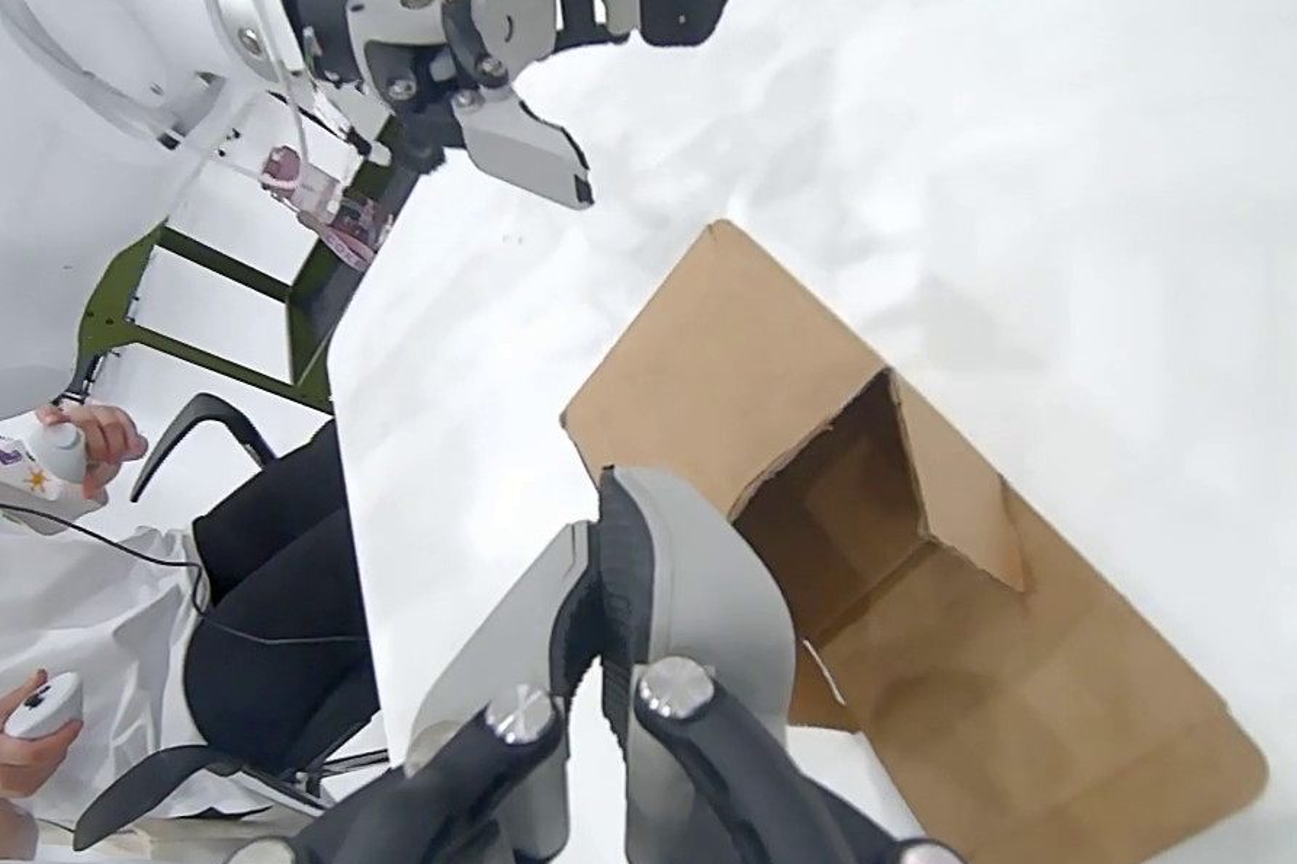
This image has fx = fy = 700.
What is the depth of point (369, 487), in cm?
52.7
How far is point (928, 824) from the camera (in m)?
0.193
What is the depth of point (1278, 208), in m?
0.169
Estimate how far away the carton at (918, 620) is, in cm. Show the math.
Actual size ≈ 19.5 cm
Edge pixels: (629, 328), (1152, 855)
Size in pixels = √((1152 - 629)² + (855 - 328)²) = 742 px
Distance from the camera = focal length × actual size / size in pixels = 700 × 19.5 / 742 = 18.4 cm
